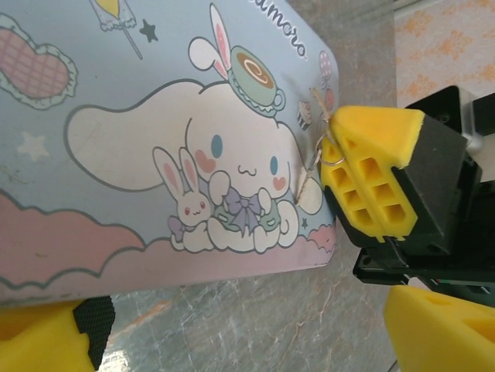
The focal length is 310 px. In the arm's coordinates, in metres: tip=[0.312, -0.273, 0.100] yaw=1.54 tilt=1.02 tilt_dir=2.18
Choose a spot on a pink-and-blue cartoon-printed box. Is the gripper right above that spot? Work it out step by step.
Pink-and-blue cartoon-printed box: at (116, 194)
Spot straight below the gripper: (214, 292)
Offset right in the picture ≈ -0.035 m
Offset up in the picture ≈ 0.032 m
Picture right, in the arm's axes = (cos(yaw), sin(yaw)) = (cos(1.54), sin(1.54)) = (0.031, 1.000)
Picture up, in the arm's axes = (-sin(yaw), cos(yaw)) = (-1.000, 0.031)
Move = offset right × picture right + offset up × picture up = -0.035 × (0.031, 1.000) + 0.032 × (-1.000, 0.031) = (-0.033, -0.034) m
Target = tip + move = (0.312, -0.273) + (-0.033, -0.034) = (0.279, -0.307) m
Length of the move = √((-0.033)² + (-0.034)²) = 0.047 m
Lined up (within 0.02 m)? 0.047 ≥ 0.02, so no
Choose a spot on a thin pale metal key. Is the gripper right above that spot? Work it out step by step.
Thin pale metal key: at (317, 158)
Spot straight below the gripper: (214, 292)
Offset right in the picture ≈ 0.064 m
Offset up in the picture ≈ 0.053 m
Picture right, in the arm's axes = (cos(yaw), sin(yaw)) = (cos(1.54), sin(1.54)) = (0.031, 1.000)
Picture up, in the arm's axes = (-sin(yaw), cos(yaw)) = (-1.000, 0.031)
Move = offset right × picture right + offset up × picture up = 0.064 × (0.031, 1.000) + 0.053 × (-1.000, 0.031) = (-0.051, 0.066) m
Target = tip + move = (0.312, -0.273) + (-0.051, 0.066) = (0.261, -0.207) m
Length of the move = √((-0.051)² + 0.066²) = 0.083 m
Lined up (within 0.02 m)? 0.083 ≥ 0.02, so no
